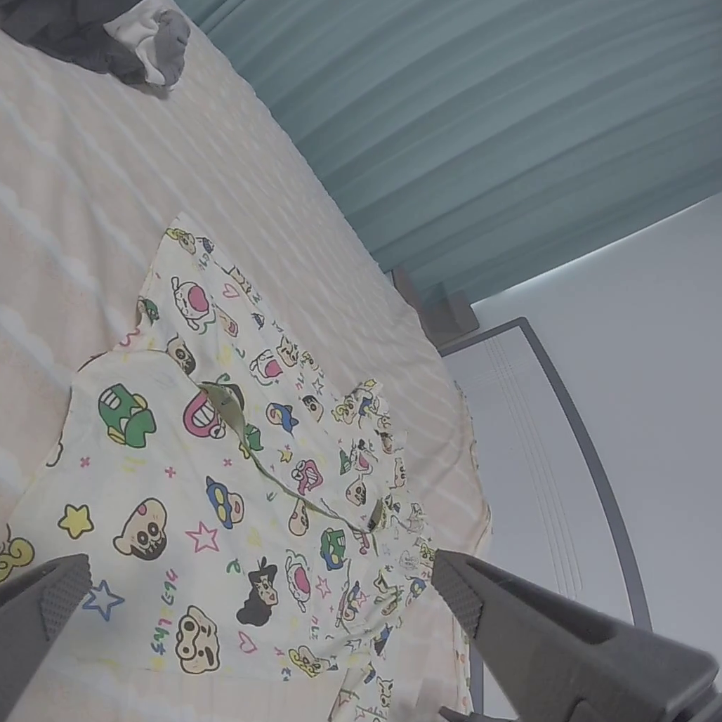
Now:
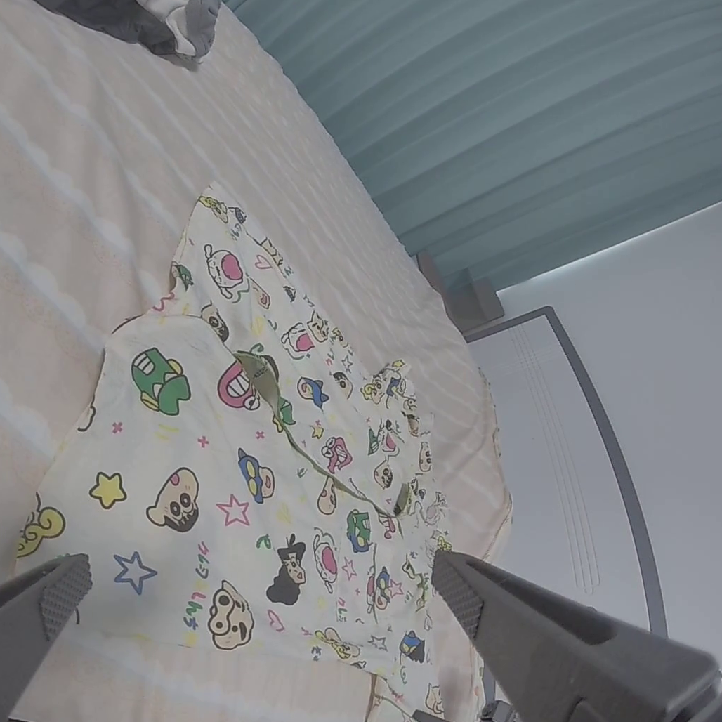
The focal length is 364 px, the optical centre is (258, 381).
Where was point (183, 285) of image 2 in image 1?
[149, 320]
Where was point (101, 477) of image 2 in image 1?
[69, 509]
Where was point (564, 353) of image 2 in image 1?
[539, 363]
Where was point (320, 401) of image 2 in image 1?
[290, 425]
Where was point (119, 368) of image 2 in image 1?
[85, 404]
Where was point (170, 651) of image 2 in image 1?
[142, 675]
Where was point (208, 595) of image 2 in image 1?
[174, 621]
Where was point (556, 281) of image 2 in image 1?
[530, 292]
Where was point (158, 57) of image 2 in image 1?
[128, 86]
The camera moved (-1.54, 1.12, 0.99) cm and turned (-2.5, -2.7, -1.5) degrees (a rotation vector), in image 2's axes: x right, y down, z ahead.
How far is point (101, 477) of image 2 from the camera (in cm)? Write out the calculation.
Match in image 1: (69, 509)
Lens distortion: too large to triangulate
Estimated depth ~ 19.9 cm
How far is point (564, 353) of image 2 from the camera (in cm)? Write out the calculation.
Match in image 1: (539, 363)
Lens distortion: too large to triangulate
Estimated depth ~ 109.9 cm
